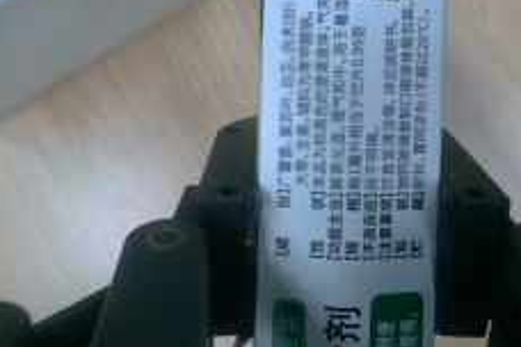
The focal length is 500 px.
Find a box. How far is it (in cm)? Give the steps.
Location: (353, 92)
Opposite edges: (259, 135), (440, 138)
Size in the image = sqrt((440 - 259)^2 + (138 - 135)^2) = 181 px
Real size ≈ 2.9 cm
Distance from the camera = focal length * real size / size in the image = 500 * 2.9 / 181 = 8.0 cm
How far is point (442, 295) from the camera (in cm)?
8.2
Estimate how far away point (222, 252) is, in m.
0.079
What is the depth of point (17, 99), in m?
0.246
